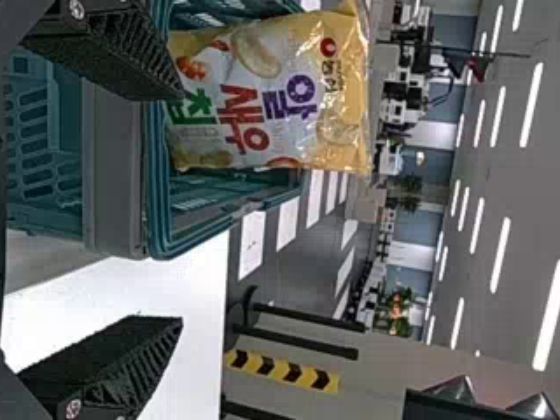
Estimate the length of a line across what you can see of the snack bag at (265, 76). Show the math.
Actual size ~ 14.9 cm
Endpoints: (264, 22), (268, 167)
Apparent size = sqrt((268 - 264)**2 + (167 - 22)**2) = 145 px
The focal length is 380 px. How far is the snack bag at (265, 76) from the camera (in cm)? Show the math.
Depth = focal length * actual size / apparent size = 380 * 14.9 / 145 = 39.0 cm
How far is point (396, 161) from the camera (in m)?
9.279
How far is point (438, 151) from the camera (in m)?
11.933
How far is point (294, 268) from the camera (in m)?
4.047
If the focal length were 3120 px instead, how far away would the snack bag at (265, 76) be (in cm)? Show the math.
Depth = focal length * actual size / apparent size = 3120 * 14.9 / 145 = 320.6 cm
